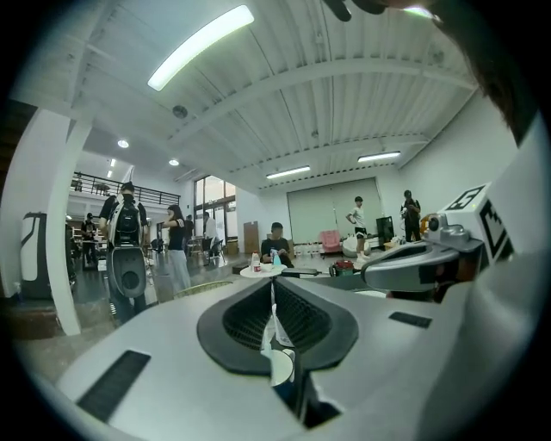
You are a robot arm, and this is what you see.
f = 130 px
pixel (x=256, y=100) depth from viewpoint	1.45 meters
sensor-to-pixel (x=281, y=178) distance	4.42 meters
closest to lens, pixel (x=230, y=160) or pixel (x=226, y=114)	pixel (x=226, y=114)
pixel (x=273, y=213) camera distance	5.01 meters
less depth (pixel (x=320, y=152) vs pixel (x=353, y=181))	pixel (x=320, y=152)
